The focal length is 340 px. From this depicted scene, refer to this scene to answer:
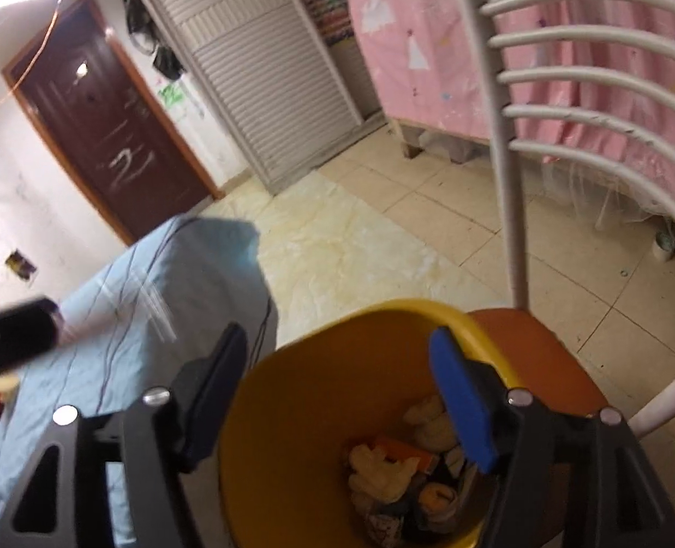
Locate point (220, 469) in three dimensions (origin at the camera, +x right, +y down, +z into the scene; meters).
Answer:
(-0.089, 0.153, 0.217)

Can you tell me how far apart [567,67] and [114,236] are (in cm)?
290.0

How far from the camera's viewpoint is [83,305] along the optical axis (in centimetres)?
28.8

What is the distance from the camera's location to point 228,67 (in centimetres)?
155.8

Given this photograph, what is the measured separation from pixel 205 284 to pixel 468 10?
1.181ft

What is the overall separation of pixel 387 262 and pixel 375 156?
88.5 cm

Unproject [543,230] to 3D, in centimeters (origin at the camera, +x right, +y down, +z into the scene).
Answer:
(71.6, -13.8, 100.2)

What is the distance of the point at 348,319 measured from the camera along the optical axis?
280mm

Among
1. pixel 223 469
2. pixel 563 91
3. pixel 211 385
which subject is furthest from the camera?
pixel 563 91

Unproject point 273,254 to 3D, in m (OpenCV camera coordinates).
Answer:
(-0.312, -0.092, 1.622)

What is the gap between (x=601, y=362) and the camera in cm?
64.8

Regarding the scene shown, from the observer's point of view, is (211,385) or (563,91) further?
(563,91)

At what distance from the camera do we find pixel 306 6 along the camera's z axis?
155.9 cm

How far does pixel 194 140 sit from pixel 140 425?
262.2 centimetres

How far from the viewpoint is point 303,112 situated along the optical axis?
1.884 meters

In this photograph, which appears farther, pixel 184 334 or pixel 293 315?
pixel 293 315

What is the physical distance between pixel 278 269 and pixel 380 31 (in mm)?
1165

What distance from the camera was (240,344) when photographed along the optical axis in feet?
0.360

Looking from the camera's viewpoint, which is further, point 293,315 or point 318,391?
point 293,315

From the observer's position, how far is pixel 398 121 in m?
1.502

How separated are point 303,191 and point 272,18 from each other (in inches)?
42.65

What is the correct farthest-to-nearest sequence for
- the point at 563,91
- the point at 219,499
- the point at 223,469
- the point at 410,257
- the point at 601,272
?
the point at 410,257
the point at 601,272
the point at 563,91
the point at 223,469
the point at 219,499

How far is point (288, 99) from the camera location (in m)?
1.807
